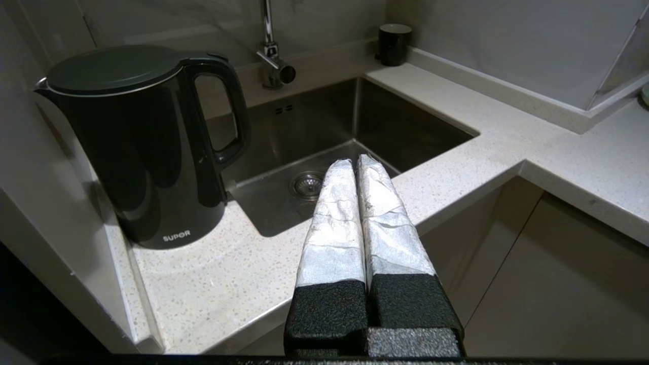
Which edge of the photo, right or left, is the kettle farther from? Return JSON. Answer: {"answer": "right"}
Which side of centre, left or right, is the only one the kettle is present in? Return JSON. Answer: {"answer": "left"}
